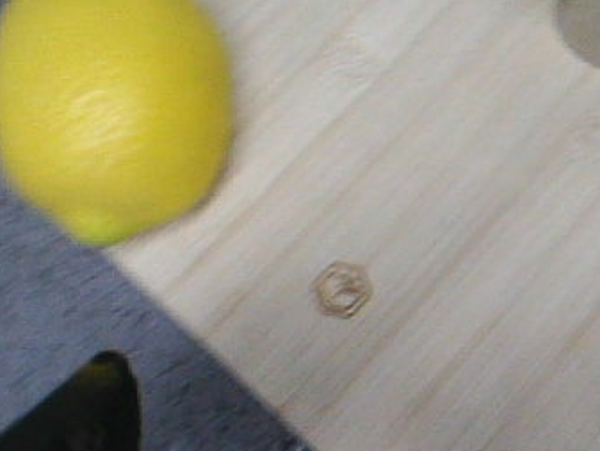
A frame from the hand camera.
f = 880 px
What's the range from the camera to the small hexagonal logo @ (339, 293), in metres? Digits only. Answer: 0.262
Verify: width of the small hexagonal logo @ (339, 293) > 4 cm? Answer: No
